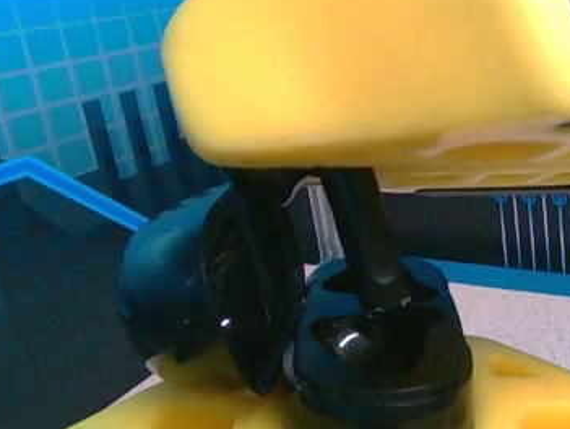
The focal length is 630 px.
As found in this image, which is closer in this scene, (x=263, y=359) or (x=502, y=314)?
(x=263, y=359)

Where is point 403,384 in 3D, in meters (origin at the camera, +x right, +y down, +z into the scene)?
(0.012, 0.017, 0.066)

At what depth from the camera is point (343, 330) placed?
0.240 feet

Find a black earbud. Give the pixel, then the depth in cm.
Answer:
(369, 233), 7.0 cm

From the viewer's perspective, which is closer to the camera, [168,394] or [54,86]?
[168,394]

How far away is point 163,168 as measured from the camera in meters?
0.708

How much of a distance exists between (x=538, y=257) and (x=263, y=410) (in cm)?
74.2

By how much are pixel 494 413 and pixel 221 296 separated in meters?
0.034

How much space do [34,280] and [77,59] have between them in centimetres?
20.8

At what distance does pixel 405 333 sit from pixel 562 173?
26 millimetres

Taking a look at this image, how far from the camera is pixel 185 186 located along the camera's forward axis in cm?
73.3

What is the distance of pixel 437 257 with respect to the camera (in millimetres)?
846

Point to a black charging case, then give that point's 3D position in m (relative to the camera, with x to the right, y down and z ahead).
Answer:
[379, 361], at (0.010, 0.016, 0.069)

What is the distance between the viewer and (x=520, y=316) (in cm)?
65.7

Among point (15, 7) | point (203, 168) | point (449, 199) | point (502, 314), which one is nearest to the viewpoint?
point (15, 7)

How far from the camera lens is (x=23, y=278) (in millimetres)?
603

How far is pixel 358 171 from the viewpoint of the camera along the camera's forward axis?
66 millimetres

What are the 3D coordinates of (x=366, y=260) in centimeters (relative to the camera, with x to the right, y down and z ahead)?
(0.9, 0.5, 7.1)

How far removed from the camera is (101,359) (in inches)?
26.32
